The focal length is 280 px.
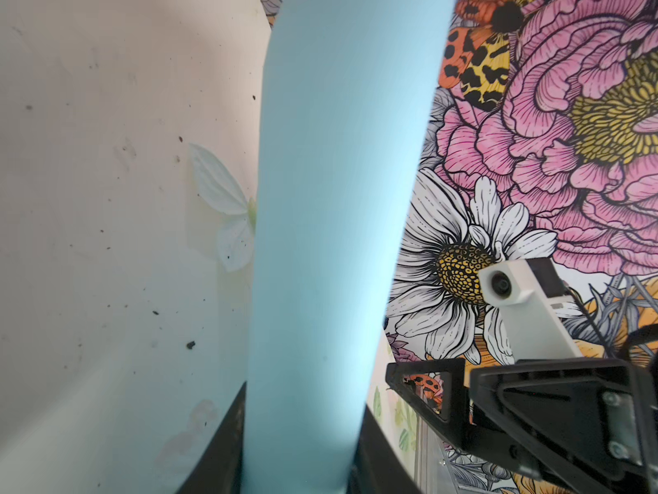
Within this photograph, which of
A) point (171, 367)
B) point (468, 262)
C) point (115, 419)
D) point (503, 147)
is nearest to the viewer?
point (115, 419)

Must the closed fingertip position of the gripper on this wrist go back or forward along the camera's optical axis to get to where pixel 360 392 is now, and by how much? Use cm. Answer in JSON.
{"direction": "back", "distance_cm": 3.7}

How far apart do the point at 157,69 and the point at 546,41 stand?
36.1 cm

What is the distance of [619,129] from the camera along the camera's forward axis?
312 millimetres

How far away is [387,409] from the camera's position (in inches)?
14.89

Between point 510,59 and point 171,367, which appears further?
point 510,59

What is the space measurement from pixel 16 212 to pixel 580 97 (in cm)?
45.1

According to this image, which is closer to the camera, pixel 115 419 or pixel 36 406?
pixel 36 406

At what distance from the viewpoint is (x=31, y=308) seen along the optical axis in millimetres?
92

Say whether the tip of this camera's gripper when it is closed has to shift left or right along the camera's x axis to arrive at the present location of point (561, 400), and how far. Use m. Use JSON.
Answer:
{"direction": "right", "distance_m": 0.128}

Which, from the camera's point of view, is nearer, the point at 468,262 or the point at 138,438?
the point at 138,438

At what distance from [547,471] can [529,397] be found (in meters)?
0.070

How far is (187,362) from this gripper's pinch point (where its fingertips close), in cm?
8.1

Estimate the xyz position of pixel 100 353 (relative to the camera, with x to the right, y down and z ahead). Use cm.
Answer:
(-9.7, 4.2, 10.8)

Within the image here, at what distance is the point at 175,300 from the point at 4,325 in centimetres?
6.5

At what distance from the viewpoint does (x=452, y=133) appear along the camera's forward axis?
35.3 centimetres

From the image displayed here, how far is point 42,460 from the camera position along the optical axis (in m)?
0.088

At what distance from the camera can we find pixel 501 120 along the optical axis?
33.4 centimetres

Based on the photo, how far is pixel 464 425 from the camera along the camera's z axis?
24.0cm

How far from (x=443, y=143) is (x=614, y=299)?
28.3 centimetres

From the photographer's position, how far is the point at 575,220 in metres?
0.360

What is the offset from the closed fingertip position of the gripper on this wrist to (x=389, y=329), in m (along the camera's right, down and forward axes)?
(0.115, 0.090, 0.422)

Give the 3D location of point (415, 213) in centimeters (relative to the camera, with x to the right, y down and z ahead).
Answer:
(12.1, -4.6, 41.1)

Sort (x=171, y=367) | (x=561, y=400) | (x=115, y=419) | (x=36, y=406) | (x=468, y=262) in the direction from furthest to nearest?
(x=468, y=262) > (x=561, y=400) > (x=171, y=367) > (x=115, y=419) > (x=36, y=406)

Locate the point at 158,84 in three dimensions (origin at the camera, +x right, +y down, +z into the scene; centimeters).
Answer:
(-10.6, -9.4, 15.8)

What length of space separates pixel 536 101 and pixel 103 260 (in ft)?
1.350

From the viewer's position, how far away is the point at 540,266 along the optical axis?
0.793ft
